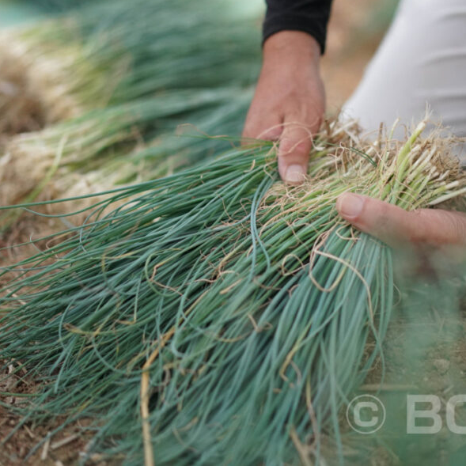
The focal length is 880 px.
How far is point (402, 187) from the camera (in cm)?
70.2
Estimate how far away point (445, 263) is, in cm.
71.2
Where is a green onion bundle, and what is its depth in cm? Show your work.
Position in the image: (138, 51)
Edges: (17, 55), (258, 38)
Apparent size = √((258 − 17)² + (55 − 38)²) = 242 px
Real size ≈ 29.8 cm
Distance = focal length × real size ÷ apparent size = 880 × 29.8 ÷ 242 = 108.4 cm
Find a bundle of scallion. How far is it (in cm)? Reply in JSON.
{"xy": [107, 150], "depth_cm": 93.1}
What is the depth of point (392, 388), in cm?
63.1
